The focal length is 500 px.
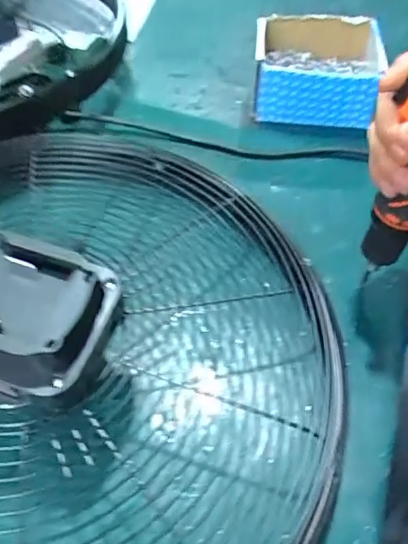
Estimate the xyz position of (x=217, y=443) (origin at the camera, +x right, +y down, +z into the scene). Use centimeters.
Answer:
(1.0, 12.7, 37.4)

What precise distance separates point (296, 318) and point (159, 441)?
0.150 metres

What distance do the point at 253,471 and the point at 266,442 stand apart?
0.022 meters

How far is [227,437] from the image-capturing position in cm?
37.5

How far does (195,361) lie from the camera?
1.343 feet

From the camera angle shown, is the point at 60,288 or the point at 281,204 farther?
the point at 281,204

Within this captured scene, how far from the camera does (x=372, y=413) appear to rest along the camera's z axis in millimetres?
381

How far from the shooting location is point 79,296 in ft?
0.971

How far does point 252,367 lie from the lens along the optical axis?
404 millimetres

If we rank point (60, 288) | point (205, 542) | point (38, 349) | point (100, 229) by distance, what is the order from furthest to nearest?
1. point (100, 229)
2. point (205, 542)
3. point (60, 288)
4. point (38, 349)

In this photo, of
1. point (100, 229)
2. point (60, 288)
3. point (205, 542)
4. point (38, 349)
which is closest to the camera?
point (38, 349)

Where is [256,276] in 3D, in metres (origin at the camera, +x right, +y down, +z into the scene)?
(0.048, 0.004, 0.451)

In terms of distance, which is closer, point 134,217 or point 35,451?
point 35,451

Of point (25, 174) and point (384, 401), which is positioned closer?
point (384, 401)

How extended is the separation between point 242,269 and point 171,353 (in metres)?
0.100

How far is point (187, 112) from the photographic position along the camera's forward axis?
1.882ft

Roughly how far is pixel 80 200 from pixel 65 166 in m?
0.051

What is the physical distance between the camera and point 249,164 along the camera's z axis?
1.702 feet

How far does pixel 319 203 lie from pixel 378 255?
0.380 feet

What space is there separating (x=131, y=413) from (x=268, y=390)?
108mm

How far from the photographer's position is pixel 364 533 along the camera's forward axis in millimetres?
337

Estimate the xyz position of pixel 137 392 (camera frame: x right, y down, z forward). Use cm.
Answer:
(-5.3, 9.5, 40.1)

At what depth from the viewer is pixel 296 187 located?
0.500 meters
